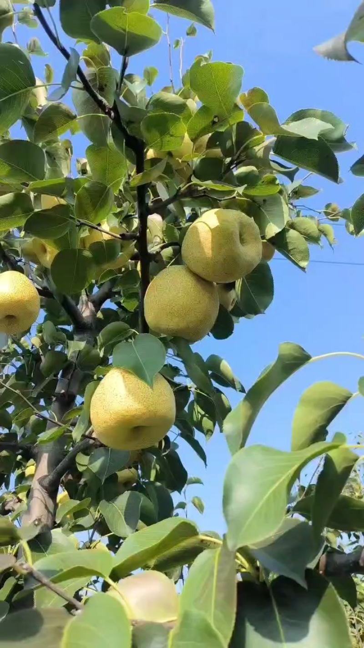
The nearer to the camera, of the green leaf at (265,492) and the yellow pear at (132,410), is the green leaf.
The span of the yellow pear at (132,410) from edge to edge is 8 cm.
